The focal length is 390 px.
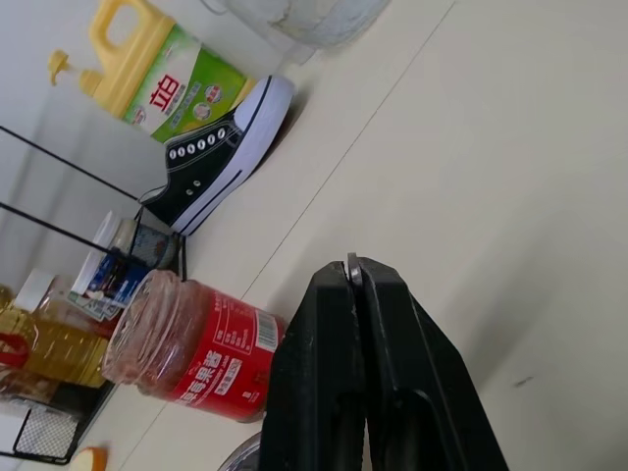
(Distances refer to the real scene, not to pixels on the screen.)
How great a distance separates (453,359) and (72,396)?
0.554 metres

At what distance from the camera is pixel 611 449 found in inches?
3.52

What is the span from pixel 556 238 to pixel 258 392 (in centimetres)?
14.6

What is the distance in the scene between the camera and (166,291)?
17.7 cm

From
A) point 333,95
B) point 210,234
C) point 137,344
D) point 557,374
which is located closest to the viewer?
point 557,374

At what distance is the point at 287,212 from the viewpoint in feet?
1.030

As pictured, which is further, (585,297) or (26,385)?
(26,385)

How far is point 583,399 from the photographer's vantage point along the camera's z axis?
9.8 centimetres

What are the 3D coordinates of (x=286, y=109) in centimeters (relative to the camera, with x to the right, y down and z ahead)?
(-2.2, -12.5, 38.7)

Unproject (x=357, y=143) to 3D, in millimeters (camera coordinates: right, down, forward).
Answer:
(35, -63, 268)

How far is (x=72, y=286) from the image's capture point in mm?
482

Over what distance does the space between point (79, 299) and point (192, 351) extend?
1.255ft

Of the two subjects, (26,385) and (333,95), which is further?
(26,385)

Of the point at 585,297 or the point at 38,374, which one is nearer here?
the point at 585,297

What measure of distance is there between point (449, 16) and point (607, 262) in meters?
0.210

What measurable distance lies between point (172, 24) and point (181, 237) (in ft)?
0.863

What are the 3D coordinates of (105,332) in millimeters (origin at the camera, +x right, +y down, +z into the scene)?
(-260, 126, 496)

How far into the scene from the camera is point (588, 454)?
3.62 inches

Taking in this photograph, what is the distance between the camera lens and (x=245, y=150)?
0.404 metres

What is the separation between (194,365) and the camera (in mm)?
173

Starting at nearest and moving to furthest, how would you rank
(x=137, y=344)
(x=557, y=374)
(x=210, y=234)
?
(x=557, y=374), (x=137, y=344), (x=210, y=234)

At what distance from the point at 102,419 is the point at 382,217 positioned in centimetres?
43.3

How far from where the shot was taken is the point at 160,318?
0.170m
